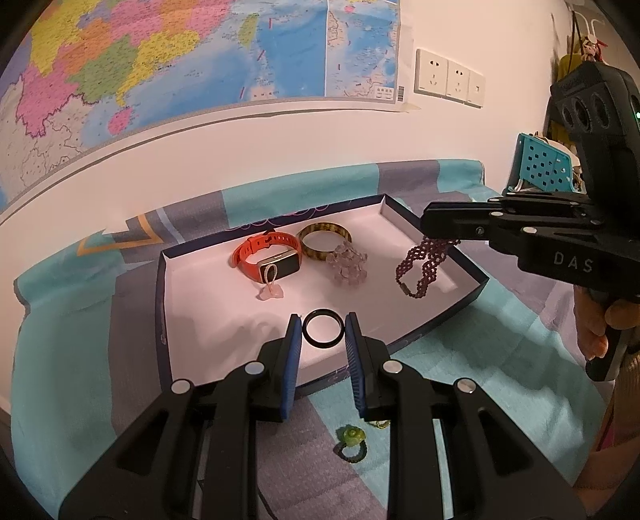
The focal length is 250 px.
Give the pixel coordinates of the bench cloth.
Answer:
(60, 360)

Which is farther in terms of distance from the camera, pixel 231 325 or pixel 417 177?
pixel 417 177

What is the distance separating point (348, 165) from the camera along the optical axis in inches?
15.03

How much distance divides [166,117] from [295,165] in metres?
0.198

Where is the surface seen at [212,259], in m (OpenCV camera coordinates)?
(-0.125, 0.001, 0.260)

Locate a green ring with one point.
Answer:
(352, 442)

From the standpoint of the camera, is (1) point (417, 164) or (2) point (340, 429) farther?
(1) point (417, 164)

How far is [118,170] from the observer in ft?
0.720

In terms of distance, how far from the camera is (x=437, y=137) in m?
0.431

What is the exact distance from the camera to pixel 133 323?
188mm

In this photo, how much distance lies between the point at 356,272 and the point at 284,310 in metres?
0.079

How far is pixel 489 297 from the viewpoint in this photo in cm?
23.0

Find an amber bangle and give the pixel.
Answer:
[325, 240]

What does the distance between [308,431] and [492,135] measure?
0.772 metres

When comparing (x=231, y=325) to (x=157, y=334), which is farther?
(x=231, y=325)

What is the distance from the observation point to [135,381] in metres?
0.145

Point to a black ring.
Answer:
[323,334]

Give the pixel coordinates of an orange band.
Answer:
[266,256]

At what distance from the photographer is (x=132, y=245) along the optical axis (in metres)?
0.264

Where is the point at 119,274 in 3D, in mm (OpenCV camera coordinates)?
(-265, 21, 240)

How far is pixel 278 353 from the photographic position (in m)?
0.089

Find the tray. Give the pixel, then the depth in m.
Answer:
(478, 288), 0.201 m

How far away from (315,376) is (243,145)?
286mm
